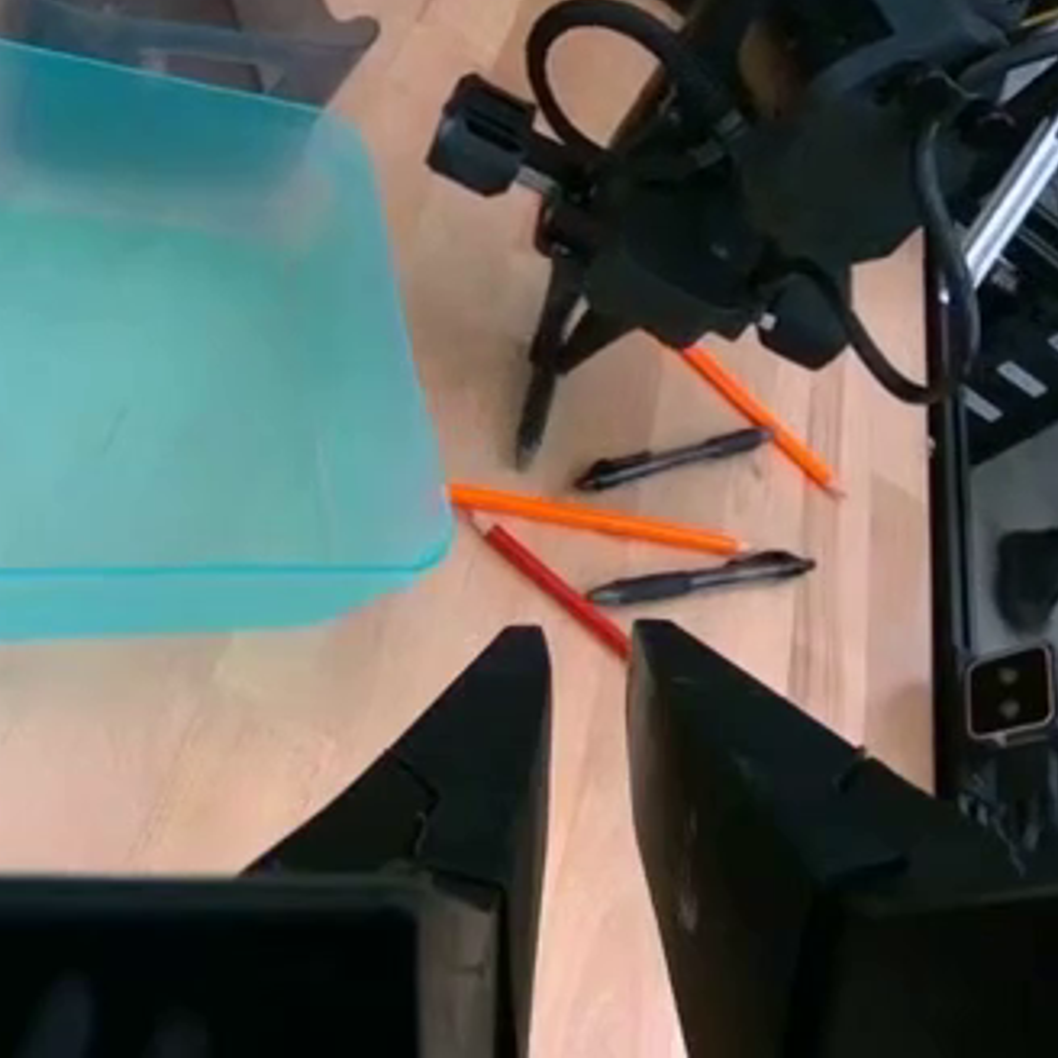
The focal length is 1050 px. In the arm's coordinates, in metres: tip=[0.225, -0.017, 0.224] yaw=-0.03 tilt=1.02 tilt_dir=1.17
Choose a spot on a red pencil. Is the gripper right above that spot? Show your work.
Red pencil: pixel (504, 540)
Where the gripper would land: (67, 962)
Error right in the picture ≈ 0.136 m
Error up in the picture ≈ 0.167 m
Picture right, in the arm's axes = (cos(yaw), sin(yaw)) = (cos(-0.03), sin(-0.03)) = (1.000, -0.030)
Picture up, in the arm's axes = (-sin(yaw), cos(yaw)) = (0.030, 1.000)
Move = error right × picture right + error up × picture up = 0.136 × (1.000, -0.030) + 0.167 × (0.030, 1.000) = (0.141, 0.163) m
Target = tip + move = (0.225, -0.017) + (0.141, 0.163) = (0.366, 0.146) m
Length of the move = √(0.141² + 0.163²) = 0.216 m
Lined up (within 0.02 m)? 0.216 ≥ 0.02, so no
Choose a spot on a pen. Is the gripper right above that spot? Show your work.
Pen: pixel (762, 569)
Where the gripper would land: (67, 962)
Error right in the picture ≈ 0.276 m
Error up in the picture ≈ 0.189 m
Picture right, in the arm's axes = (cos(yaw), sin(yaw)) = (cos(-0.03), sin(-0.03)) = (1.000, -0.030)
Picture up, in the arm's axes = (-sin(yaw), cos(yaw)) = (0.030, 1.000)
Move = error right × picture right + error up × picture up = 0.276 × (1.000, -0.030) + 0.189 × (0.030, 1.000) = (0.282, 0.181) m
Target = tip + move = (0.225, -0.017) + (0.282, 0.181) = (0.507, 0.164) m
Length of the move = √(0.282² + 0.181²) = 0.335 m
Lined up (within 0.02 m)? 0.335 ≥ 0.02, so no
